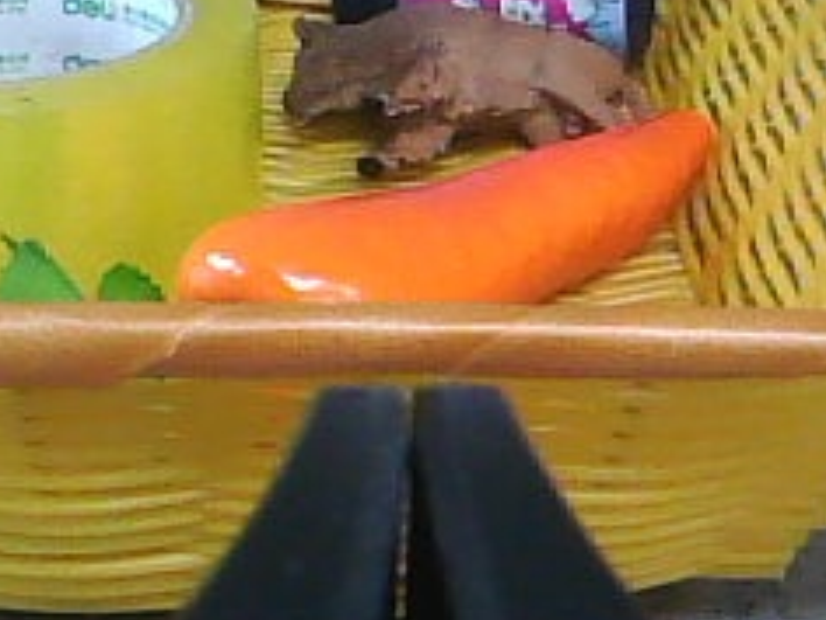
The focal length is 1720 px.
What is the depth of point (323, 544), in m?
0.09
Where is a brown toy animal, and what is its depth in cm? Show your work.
Pixel: (453, 75)
Edge pixels: (289, 108), (609, 50)
Size in pixels = √((609 − 289)² + (108 − 50)²) = 325 px
Real size ≈ 7.7 cm
Distance = focal length × real size / size in pixels = 1720 × 7.7 / 325 = 40.8 cm
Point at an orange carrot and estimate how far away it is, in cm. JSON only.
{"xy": [453, 222], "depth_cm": 30.7}
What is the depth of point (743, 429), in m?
0.23
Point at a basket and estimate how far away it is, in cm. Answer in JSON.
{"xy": [138, 341], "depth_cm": 20.7}
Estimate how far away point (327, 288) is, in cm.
28.1
